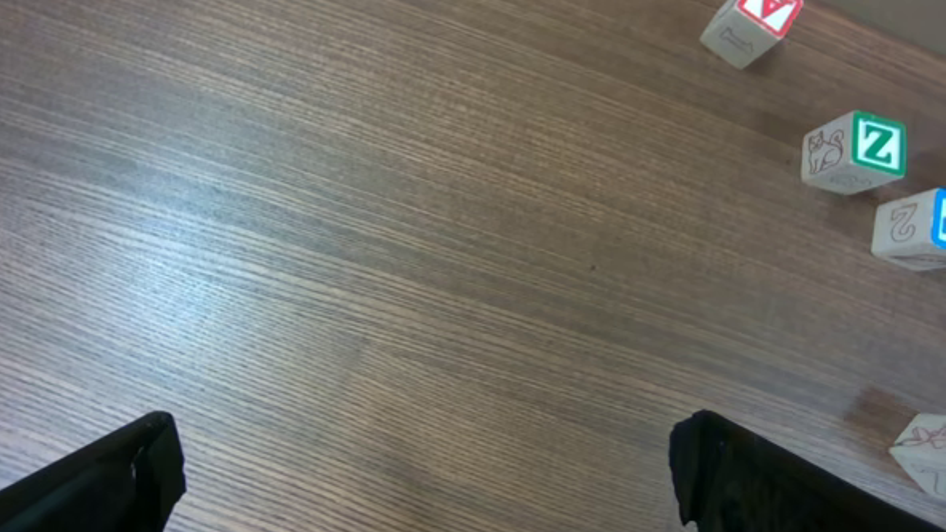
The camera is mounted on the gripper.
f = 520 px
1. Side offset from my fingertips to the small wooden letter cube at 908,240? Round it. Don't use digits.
Twenty-four centimetres right
